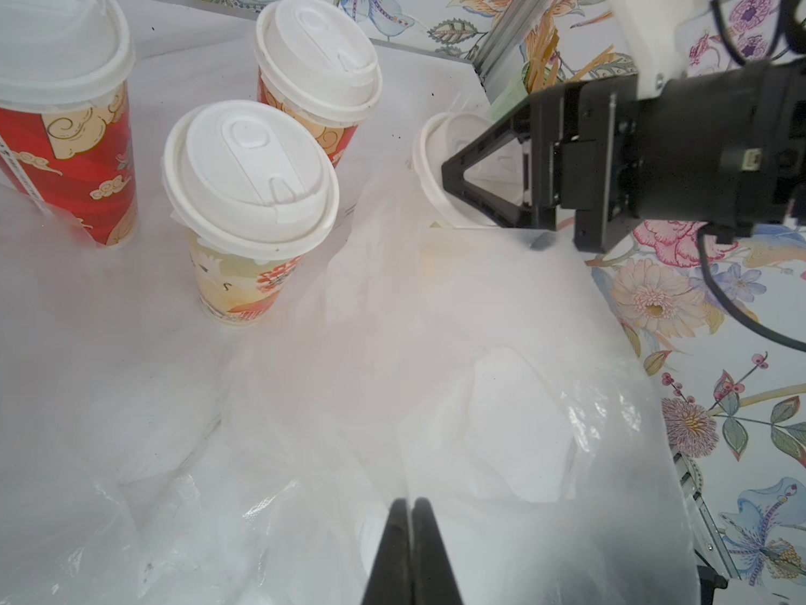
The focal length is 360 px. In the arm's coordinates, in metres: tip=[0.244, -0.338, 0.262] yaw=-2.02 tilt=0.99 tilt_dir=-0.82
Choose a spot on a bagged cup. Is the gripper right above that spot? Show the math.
Bagged cup: at (315, 52)
Going straight down, the gripper lands at: (263, 502)
Offset right in the picture ≈ -0.035 m, ignoring height (the point only appears right of the landing spot because of the viewpoint)
Offset up in the picture ≈ 0.247 m
Picture right, in the arm's axes = (cos(yaw), sin(yaw)) = (cos(-2.02), sin(-2.02)) = (-0.434, -0.901)
Picture up, in the arm's axes = (-sin(yaw), cos(yaw)) = (0.901, -0.434)
Move = offset right × picture right + offset up × picture up = -0.035 × (-0.434, -0.901) + 0.247 × (0.901, -0.434) = (0.238, -0.076) m
Target = tip + move = (0.244, -0.338) + (0.238, -0.076) = (0.482, -0.414) m
Distance to move = √(0.238² + (-0.076)²) = 0.250 m
Lined up (within 0.02 m)? 0.250 ≥ 0.02, so no
